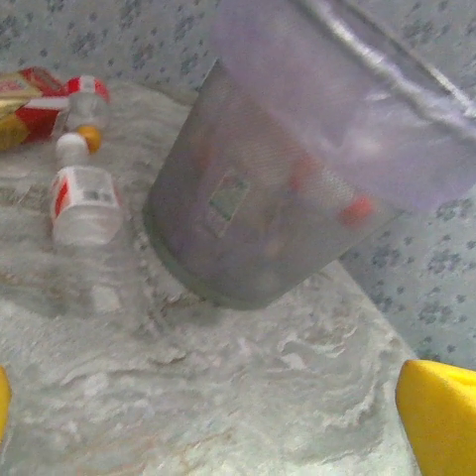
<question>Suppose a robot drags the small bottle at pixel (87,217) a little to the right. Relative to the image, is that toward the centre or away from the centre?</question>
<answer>toward the centre</answer>
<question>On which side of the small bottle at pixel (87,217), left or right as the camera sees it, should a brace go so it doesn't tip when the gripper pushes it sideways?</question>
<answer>left</answer>
